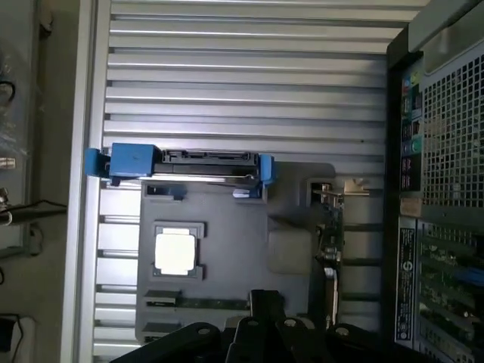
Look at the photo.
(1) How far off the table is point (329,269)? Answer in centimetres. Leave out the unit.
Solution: 7.7
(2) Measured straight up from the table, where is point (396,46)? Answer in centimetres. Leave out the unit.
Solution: 3.4
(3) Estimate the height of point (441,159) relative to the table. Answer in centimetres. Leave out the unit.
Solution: 8.4
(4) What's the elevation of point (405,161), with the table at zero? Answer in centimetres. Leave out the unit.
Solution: 2.8
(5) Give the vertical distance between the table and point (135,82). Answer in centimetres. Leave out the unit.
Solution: 0.0
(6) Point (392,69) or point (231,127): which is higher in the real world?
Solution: point (392,69)
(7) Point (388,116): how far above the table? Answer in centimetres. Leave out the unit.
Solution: 1.8
